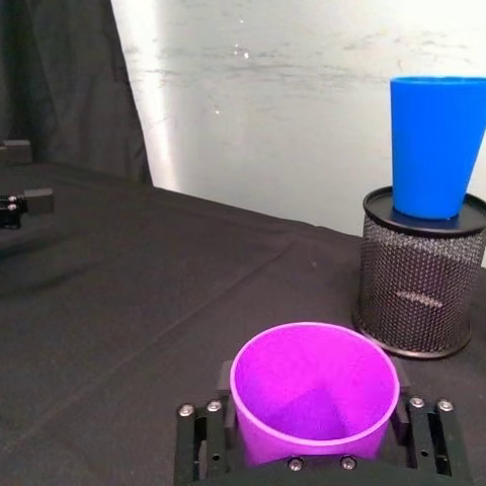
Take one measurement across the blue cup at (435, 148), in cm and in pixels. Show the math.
True size ≈ 5.1 cm
Edges: (391, 148), (479, 148)
Size in the image = 479 − 391 = 88 px
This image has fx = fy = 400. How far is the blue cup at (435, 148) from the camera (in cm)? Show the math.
Depth = focal length × true size ÷ size in the image = 400 × 5.1 ÷ 88 = 23.2 cm
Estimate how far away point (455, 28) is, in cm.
57.5
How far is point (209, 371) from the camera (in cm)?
27.0
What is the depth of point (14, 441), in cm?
22.1
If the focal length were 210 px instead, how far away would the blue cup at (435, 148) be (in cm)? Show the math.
Depth = focal length × true size ÷ size in the image = 210 × 5.1 ÷ 88 = 12.2 cm
